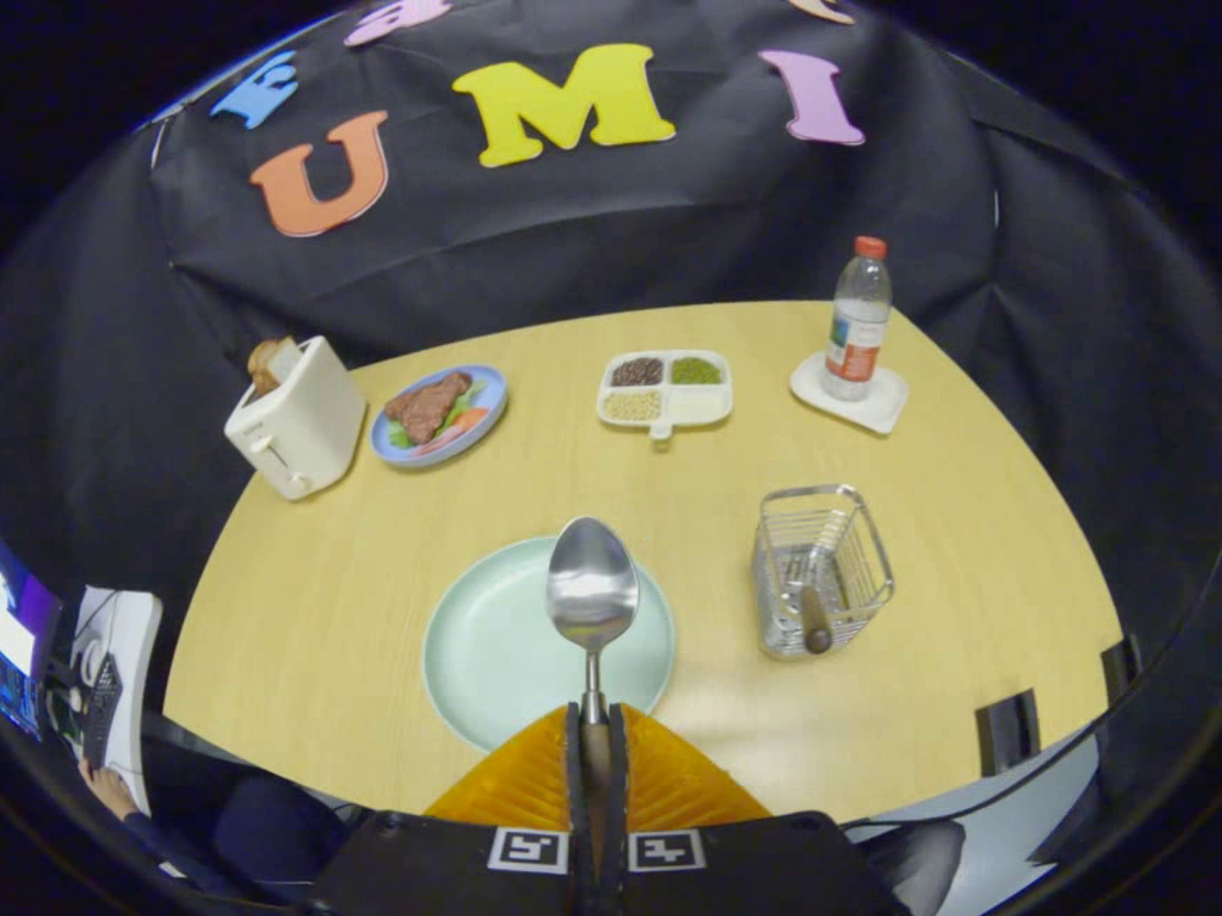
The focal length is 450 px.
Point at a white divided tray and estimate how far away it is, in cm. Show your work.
Location: (668, 389)
Edge pixels: (596, 395), (733, 395)
Apparent span = 733 - 596 = 137 px
True span ≈ 16.0 cm
Distance from the camera = focal length * true span / apparent span = 450 * 16.0 / 137 = 52.6 cm
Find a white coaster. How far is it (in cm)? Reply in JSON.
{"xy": [850, 393], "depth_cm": 45.3}
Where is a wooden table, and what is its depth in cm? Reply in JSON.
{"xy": [334, 603], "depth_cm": 39.9}
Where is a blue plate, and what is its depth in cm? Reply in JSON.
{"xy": [407, 455], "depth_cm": 50.2}
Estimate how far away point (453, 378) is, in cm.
57.4
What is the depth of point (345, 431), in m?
0.533
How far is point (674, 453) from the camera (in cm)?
46.2
